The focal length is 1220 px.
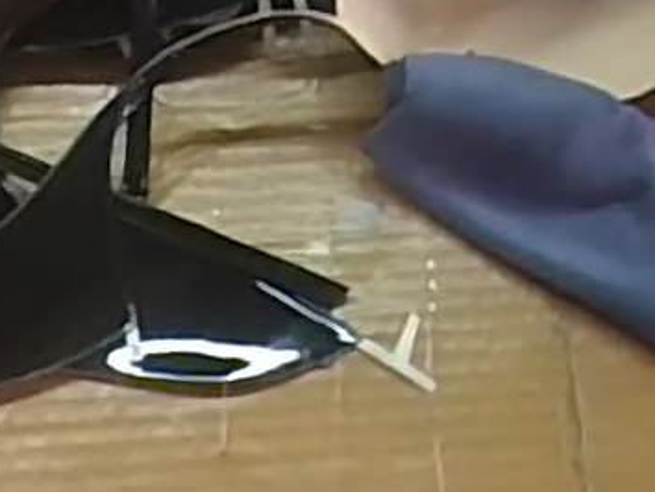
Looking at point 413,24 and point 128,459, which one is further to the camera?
point 413,24

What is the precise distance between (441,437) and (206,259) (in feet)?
0.327

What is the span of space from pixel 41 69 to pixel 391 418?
18.2 centimetres

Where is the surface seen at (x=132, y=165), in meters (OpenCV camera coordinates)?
(-0.069, -0.029, 0.430)

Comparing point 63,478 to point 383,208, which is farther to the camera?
point 383,208

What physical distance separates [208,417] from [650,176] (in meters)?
0.179

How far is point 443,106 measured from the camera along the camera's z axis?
41.7 cm

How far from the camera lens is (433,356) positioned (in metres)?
0.416

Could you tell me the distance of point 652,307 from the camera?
0.418m

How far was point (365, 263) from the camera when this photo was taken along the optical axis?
43.1cm

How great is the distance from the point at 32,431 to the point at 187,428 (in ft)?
0.168

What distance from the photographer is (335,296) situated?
0.421m

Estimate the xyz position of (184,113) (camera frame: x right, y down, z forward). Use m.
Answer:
(-0.054, -0.050, 0.460)

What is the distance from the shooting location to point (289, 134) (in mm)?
457

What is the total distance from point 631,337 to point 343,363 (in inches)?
3.97

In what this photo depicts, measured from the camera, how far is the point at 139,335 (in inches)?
16.09

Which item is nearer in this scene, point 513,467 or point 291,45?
point 513,467

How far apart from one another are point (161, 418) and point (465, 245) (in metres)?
0.124

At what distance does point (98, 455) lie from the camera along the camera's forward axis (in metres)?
0.397

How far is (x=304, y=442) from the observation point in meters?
0.402

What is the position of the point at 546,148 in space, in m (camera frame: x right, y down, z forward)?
(0.076, -0.034, 0.426)
